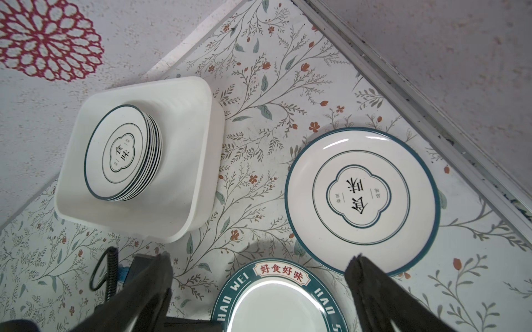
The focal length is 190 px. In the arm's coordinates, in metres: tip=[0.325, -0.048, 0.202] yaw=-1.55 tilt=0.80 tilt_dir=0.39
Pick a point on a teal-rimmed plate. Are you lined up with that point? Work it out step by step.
Teal-rimmed plate: pixel (274, 296)
Where the gripper would land if lowered straight down: (310, 236)
Gap right in the image ≈ -0.056 m
Gap up in the image ≈ -0.078 m
Image right, in the arm's axes = (cos(yaw), sin(yaw)) = (cos(-1.55), sin(-1.55)) = (0.021, -1.000)
Image up, in the arm's axes = (-sin(yaw), cos(yaw)) = (1.000, 0.021)
Move = gap right · image right + gap up · image up = -0.056 · (0.021, -1.000) + (-0.078) · (1.000, 0.021) = (-0.079, 0.054) m
New position = tip + move = (0.325, -0.048) + (-0.079, 0.054) = (0.246, 0.006) m
Length of the move = √((-0.079)² + 0.054²) = 0.096 m
Lined up (within 0.02 m)? 0.096 ≥ 0.02, so no
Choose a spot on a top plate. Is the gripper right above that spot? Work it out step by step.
Top plate: pixel (363, 178)
Where the gripper would land if lowered straight down: (310, 236)
Gap right in the image ≈ 0.076 m
Gap up in the image ≈ 0.075 m
Image right, in the arm's axes = (cos(yaw), sin(yaw)) = (cos(-1.55), sin(-1.55)) = (0.021, -1.000)
Image up, in the arm's axes = (-sin(yaw), cos(yaw)) = (1.000, 0.021)
Move = gap right · image right + gap up · image up = 0.076 · (0.021, -1.000) + 0.075 · (1.000, 0.021) = (0.077, -0.074) m
New position = tip + move = (0.325, -0.048) + (0.077, -0.074) = (0.402, -0.122) m
Length of the move = √(0.077² + (-0.074)²) = 0.107 m
Lined up (within 0.02 m)? 0.107 ≥ 0.02, so no
